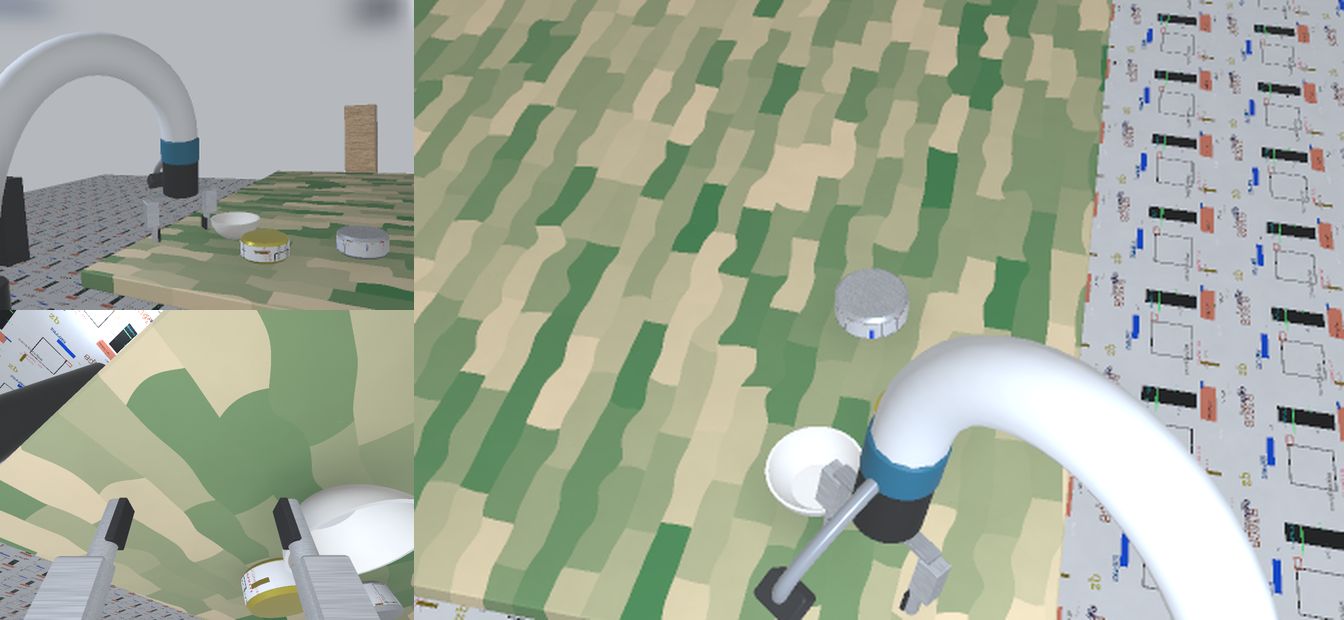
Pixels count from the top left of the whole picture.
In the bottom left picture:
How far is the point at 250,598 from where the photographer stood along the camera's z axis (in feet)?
0.65

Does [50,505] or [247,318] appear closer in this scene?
[247,318]

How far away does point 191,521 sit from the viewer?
0.533 ft

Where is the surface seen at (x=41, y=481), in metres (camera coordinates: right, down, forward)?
(-0.113, 0.011, 0.127)

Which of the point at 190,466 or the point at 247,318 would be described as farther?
the point at 190,466

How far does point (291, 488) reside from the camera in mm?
146

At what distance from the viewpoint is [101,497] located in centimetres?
13.9

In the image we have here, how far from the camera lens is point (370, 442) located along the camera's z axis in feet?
0.41

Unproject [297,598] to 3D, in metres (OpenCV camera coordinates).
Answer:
(0.094, 0.139, 0.192)

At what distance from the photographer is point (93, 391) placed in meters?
0.10

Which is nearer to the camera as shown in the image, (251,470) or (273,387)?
(273,387)

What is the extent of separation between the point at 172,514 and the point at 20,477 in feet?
0.35

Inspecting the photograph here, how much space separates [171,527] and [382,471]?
0.573 ft

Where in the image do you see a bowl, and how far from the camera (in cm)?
(360,528), 16.3 cm

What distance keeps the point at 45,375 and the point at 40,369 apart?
0.02 m

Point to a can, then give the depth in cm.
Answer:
(270,590), 18.6 cm

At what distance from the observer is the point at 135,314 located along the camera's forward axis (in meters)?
0.60

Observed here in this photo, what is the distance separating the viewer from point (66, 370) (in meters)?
0.68

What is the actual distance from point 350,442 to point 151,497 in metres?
0.15
